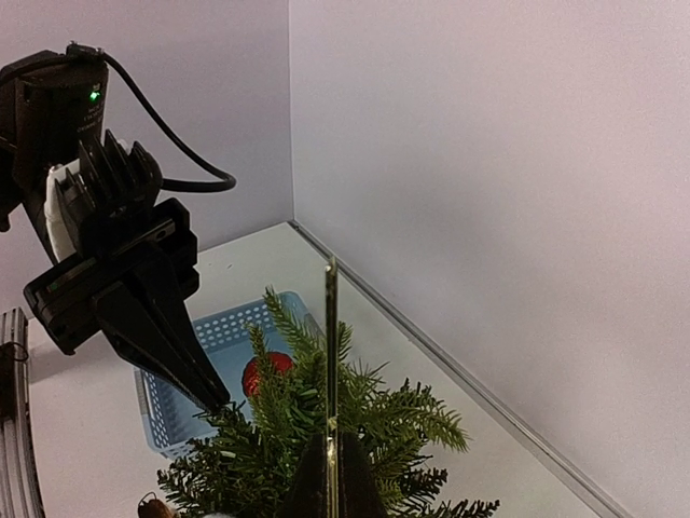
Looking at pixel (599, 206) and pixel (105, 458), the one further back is pixel (105, 458).
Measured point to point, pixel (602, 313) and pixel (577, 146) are 0.21 m apart.
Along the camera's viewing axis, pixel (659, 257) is 0.30 m out.
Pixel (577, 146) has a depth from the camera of 0.35 m.
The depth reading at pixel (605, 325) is 0.38 m.
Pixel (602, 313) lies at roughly 0.38 m from the camera.
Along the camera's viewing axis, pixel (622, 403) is 0.37 m out.
